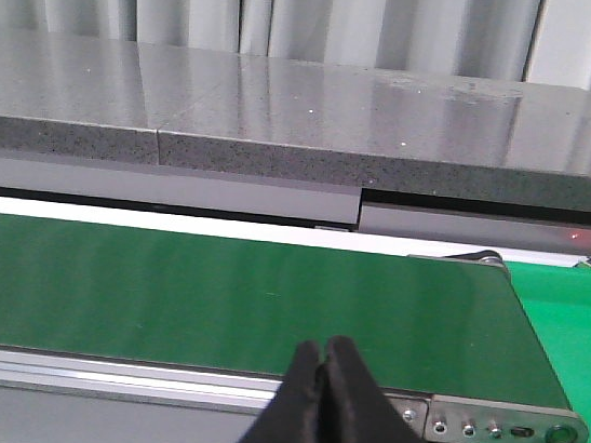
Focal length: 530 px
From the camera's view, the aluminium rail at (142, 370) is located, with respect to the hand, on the left.
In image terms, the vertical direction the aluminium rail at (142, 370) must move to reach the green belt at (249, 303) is up.
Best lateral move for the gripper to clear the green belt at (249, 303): right.
